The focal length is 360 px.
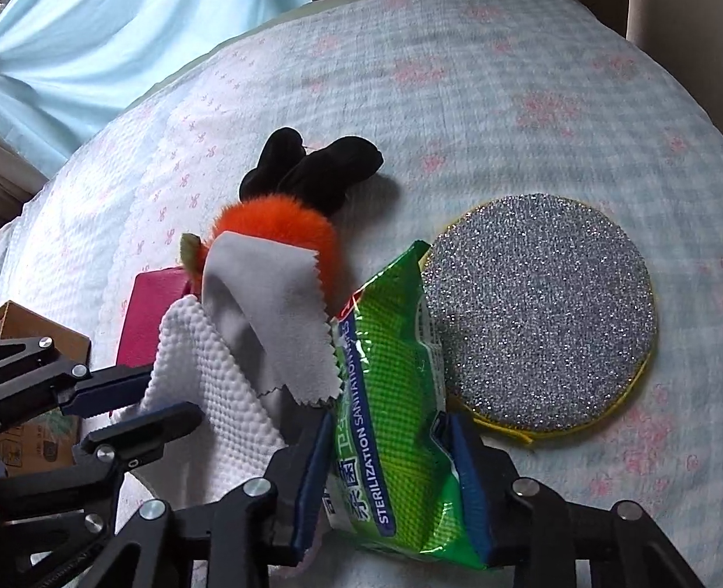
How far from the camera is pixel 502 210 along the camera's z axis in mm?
151

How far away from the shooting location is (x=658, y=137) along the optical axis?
5.85 inches

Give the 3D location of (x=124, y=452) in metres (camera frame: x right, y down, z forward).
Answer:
(-0.090, 0.056, 0.102)

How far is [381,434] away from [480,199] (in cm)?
13.2

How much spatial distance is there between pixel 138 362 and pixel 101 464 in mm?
88

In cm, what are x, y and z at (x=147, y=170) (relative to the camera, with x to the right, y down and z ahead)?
(-25.9, -15.4, 35.7)

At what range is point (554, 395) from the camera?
0.112 meters

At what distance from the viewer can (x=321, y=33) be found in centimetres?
34.8

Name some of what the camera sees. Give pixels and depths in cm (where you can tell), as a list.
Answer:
- light blue curtain (113, 18)
- bed (590, 76): 18.7 cm

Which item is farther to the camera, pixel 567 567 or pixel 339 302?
pixel 339 302

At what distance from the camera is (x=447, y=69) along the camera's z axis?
23.5cm

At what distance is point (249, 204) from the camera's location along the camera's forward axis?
0.537 ft

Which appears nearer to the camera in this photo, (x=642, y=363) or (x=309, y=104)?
(x=642, y=363)

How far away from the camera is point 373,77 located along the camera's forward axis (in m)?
0.261

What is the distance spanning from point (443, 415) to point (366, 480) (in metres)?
0.032

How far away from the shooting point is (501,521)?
0.061 meters

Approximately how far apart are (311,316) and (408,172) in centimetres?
12.0

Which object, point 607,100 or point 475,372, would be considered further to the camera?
point 607,100
